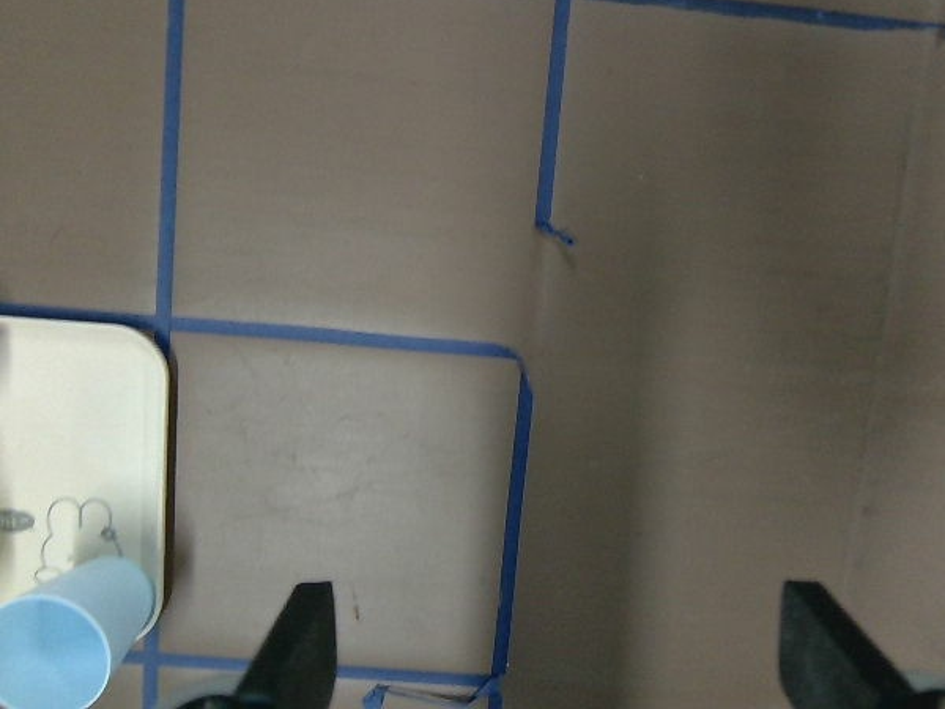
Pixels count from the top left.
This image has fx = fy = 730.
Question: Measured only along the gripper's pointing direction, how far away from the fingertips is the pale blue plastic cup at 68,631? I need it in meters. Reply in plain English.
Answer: The forward distance from the fingertips along the gripper's pointing direction to the pale blue plastic cup at 68,631 is 0.273 m.

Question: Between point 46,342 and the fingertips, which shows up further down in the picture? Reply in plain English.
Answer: The fingertips are further down in the picture.

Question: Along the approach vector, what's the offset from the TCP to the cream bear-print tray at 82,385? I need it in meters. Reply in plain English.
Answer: The cream bear-print tray at 82,385 lies ahead of the gripper tips, along the gripper axis, by 0.326 m.

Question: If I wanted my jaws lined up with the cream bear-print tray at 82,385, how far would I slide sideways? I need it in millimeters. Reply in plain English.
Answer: Measured sideways from the fingers, the position of the cream bear-print tray at 82,385 is 297 mm left.

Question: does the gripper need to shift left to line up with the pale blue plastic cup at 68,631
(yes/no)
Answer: Yes.

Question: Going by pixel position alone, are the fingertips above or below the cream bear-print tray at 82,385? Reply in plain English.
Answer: The fingertips appear below the cream bear-print tray at 82,385 in the photo.

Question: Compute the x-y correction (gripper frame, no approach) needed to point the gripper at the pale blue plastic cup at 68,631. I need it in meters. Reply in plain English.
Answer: The in-plane displacement from the gripper axis to the pale blue plastic cup at 68,631 amounts to 0.284 m left and 0.156 m down.

